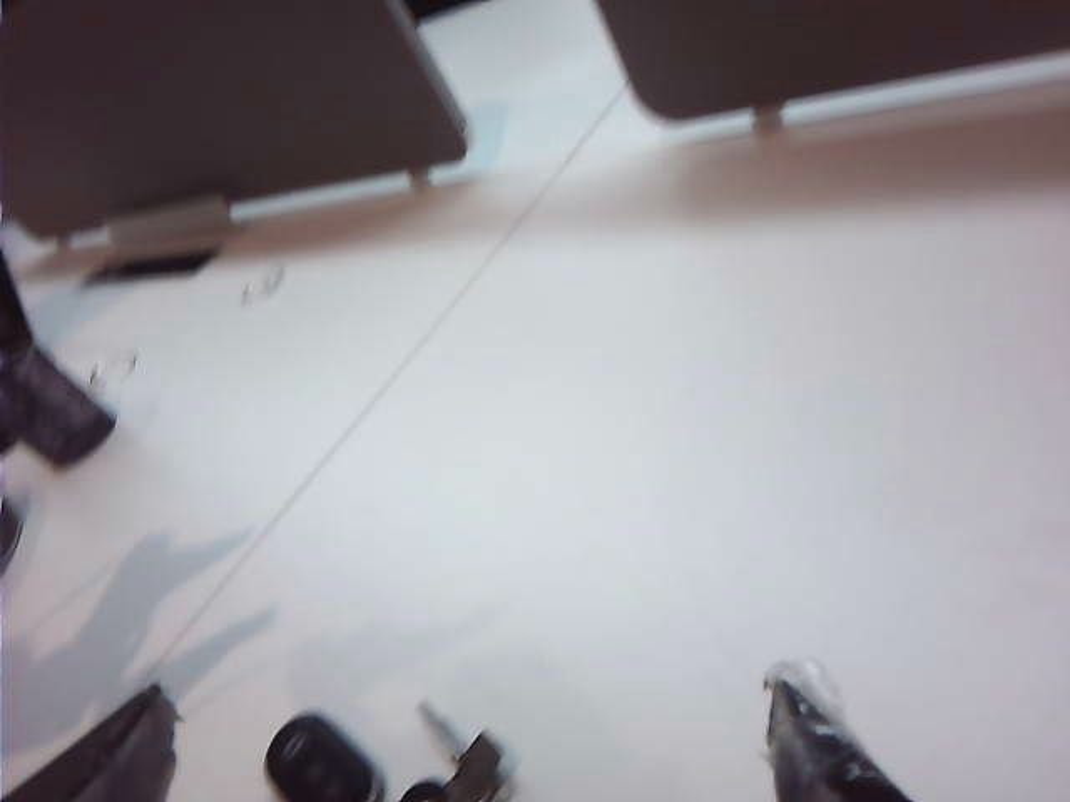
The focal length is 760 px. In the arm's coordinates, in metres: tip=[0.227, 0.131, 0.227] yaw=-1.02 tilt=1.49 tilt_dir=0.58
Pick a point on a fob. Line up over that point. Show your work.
Fob: at (321, 761)
Where the gripper would land: below the picture
Error right in the picture ~ -0.180 m
Error up in the picture ~ 0.118 m
Picture right, in the arm's axes = (cos(yaw), sin(yaw)) = (cos(-1.02), sin(-1.02)) = (0.523, -0.852)
Picture up, in the arm's axes = (-sin(yaw), cos(yaw)) = (0.852, 0.523)
Move = error right * picture right + error up * picture up = -0.180 * (0.523, -0.852) + 0.118 * (0.852, 0.523) = (0.006, 0.215) m
Goal = tip + move = (0.227, 0.131) + (0.006, 0.215) = (0.233, 0.346) m
Distance to move = sqrt(0.006**2 + 0.215**2) = 0.215 m
Lined up before moving (within 0.02 m)? 0.215 >= 0.02, so no
